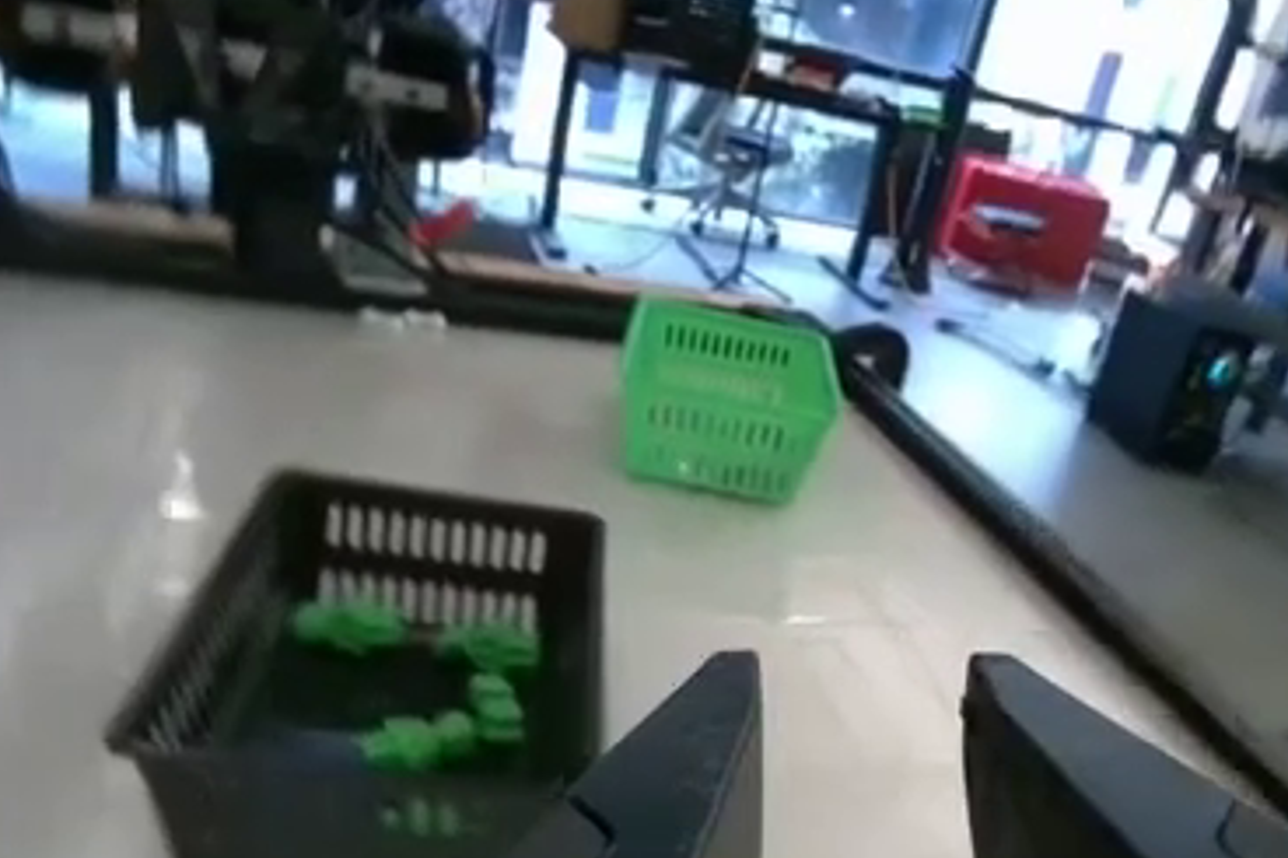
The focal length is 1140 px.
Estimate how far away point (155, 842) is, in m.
0.293
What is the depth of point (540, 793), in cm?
26.9
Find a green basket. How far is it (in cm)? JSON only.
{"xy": [754, 355], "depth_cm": 68.3}
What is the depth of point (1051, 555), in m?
0.577
